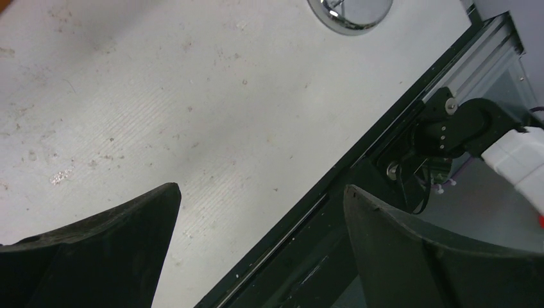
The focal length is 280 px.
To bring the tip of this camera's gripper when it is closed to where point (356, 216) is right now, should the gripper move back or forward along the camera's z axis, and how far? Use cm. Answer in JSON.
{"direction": "back", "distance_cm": 2.4}

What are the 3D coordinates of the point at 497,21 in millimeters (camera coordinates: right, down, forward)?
(430, -257, 520)

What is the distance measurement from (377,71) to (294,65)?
0.14 m

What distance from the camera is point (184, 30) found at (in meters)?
0.33

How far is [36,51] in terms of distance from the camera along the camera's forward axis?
0.928 ft

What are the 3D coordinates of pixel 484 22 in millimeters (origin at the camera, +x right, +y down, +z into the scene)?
(414, -261, 530)

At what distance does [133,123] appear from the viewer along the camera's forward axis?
0.32 m

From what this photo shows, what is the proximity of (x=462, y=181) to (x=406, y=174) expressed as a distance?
0.14 metres

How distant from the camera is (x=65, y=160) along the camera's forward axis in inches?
11.78

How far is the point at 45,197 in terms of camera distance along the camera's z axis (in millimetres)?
295

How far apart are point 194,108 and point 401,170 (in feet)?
1.10

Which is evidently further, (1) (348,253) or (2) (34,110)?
(1) (348,253)

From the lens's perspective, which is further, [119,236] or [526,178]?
[526,178]

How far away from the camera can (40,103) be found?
0.29 meters

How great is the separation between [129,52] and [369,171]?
0.37m

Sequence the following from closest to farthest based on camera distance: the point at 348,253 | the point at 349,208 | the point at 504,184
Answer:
the point at 349,208, the point at 348,253, the point at 504,184

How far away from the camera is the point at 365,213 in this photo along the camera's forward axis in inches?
4.50

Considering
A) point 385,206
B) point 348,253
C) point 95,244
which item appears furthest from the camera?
point 348,253

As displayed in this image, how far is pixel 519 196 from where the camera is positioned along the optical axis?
57.6cm

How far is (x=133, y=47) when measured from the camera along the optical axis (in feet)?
1.03

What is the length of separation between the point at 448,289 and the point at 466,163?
0.55m

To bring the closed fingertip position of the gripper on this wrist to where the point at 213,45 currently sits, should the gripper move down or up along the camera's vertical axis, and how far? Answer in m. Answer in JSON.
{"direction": "up", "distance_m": 0.155}

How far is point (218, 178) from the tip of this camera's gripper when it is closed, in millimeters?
219

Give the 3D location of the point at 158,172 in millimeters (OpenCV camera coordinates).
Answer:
(-134, 18, 333)

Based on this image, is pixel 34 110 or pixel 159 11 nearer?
pixel 34 110

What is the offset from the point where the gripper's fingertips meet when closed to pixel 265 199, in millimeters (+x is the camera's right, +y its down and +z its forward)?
(-1, 41, 235)

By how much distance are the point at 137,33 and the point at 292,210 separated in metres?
0.30
